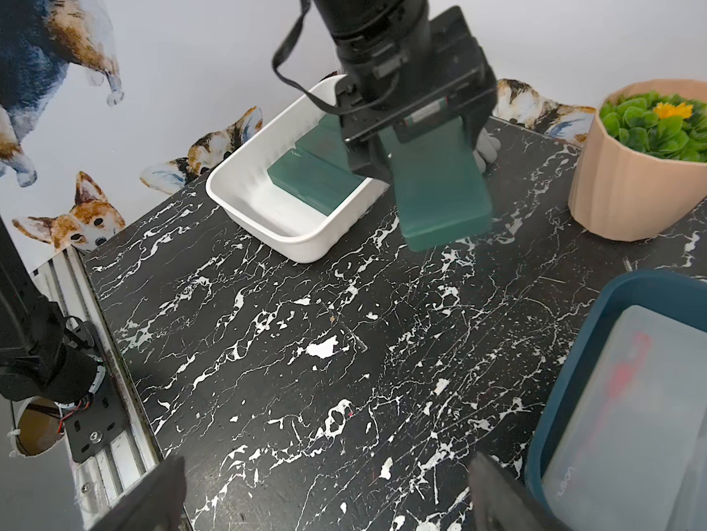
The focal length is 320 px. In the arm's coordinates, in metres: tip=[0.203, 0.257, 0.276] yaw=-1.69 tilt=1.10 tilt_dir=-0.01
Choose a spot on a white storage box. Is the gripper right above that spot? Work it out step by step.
White storage box: pixel (308, 240)
Where the gripper would land: (386, 517)
Gap right in the picture ≈ -0.072 m
Gap up in the picture ≈ 0.277 m
Picture right, in the arm's axes = (cos(yaw), sin(yaw)) = (cos(-1.69), sin(-1.69)) = (-0.119, -0.993)
Picture up, in the arm's axes = (-sin(yaw), cos(yaw)) = (0.993, -0.119)
Move = gap right × picture right + gap up × picture up = -0.072 × (-0.119, -0.993) + 0.277 × (0.993, -0.119) = (0.284, 0.039) m
Target = tip + move = (0.203, 0.257) + (0.284, 0.039) = (0.487, 0.296) m
Distance to move = √(0.284² + 0.039²) = 0.287 m
Lined up (within 0.02 m)? 0.287 ≥ 0.02, so no
